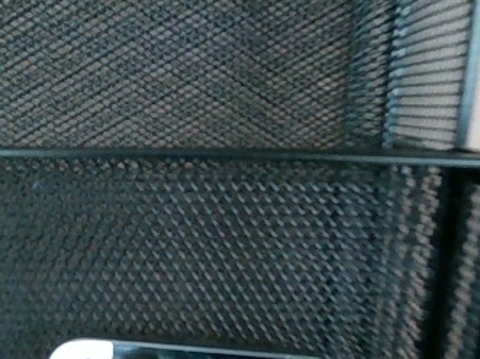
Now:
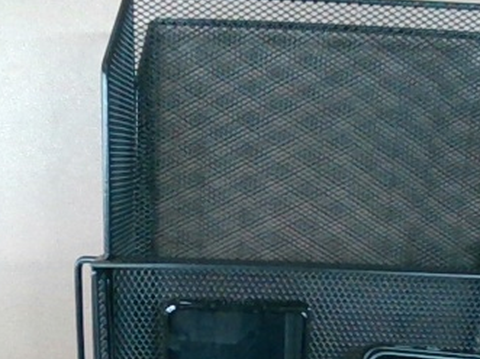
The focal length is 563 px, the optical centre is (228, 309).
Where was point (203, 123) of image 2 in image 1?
out of view
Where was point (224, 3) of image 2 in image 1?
out of view
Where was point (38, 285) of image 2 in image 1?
out of view
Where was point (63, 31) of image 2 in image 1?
out of view
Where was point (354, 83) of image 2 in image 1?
out of view
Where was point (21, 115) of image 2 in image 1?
out of view
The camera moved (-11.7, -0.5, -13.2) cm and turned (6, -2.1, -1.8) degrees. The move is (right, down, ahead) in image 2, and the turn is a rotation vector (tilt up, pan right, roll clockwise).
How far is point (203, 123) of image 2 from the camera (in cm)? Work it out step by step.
Match in image 1: out of view, so can't triangulate
Depth by eye ≈ 37.4 cm
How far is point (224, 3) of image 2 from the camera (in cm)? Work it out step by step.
Match in image 1: out of view, so can't triangulate
Depth by eye ≈ 34.3 cm
